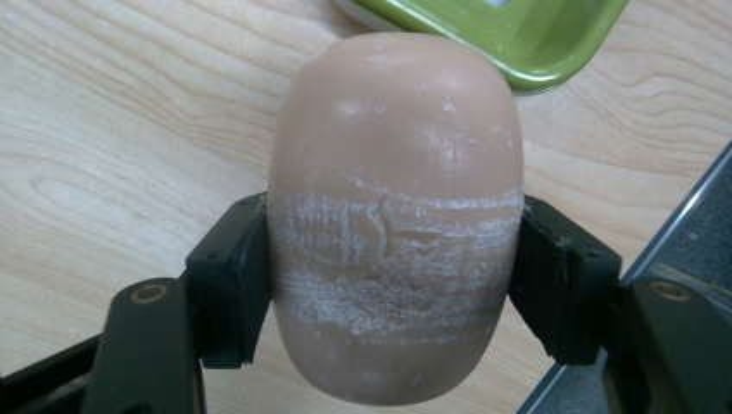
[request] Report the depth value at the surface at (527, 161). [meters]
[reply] 0.159 meters
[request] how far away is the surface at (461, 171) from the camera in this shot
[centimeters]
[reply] 7.1 centimeters
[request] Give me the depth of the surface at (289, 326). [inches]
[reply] 3.4 inches
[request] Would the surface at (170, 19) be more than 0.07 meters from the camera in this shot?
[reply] yep
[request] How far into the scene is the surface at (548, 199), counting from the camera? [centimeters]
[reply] 16.5 centimeters
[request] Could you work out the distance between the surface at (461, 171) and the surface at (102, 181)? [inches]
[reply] 5.9 inches
